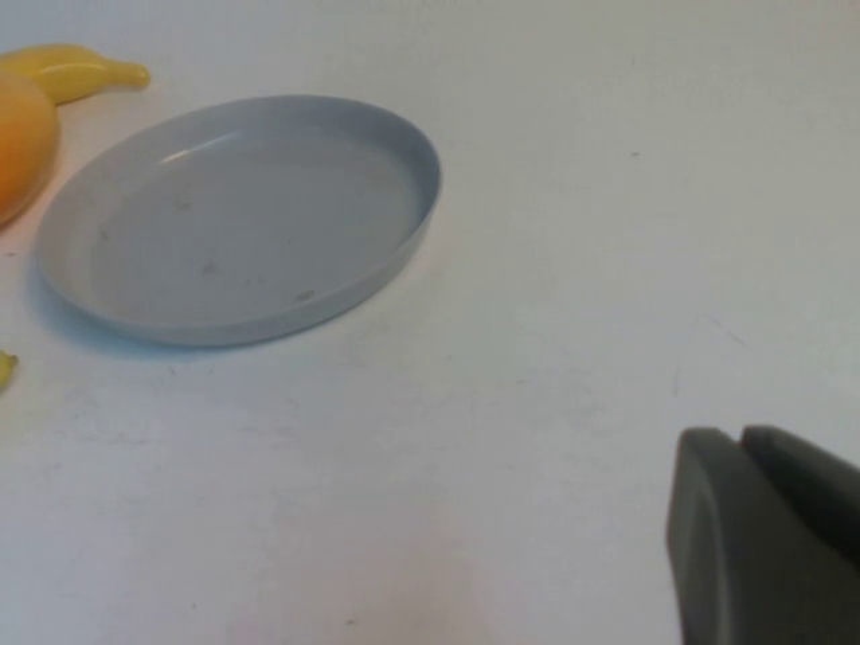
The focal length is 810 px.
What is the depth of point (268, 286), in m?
0.355
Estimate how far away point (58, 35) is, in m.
0.597
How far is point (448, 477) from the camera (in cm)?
27.4
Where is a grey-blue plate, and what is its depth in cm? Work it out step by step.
Pixel: (243, 217)
Opposite edges: (37, 274), (440, 173)
Apparent size = √((440 - 37)² + (274 - 173)²) = 415 px
Real size ≈ 18.4 cm
Depth = focal length · real size / apparent size = 810 · 18.4 / 415 = 35.9 cm
